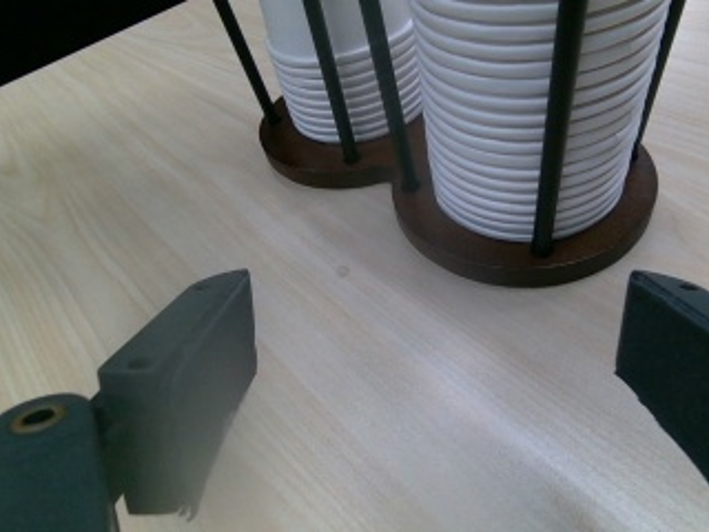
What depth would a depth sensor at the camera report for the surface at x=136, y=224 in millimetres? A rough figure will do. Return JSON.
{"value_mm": 253}

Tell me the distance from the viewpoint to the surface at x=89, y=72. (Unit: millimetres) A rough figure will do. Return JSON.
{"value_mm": 411}

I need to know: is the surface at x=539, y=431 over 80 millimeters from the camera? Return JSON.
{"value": true}

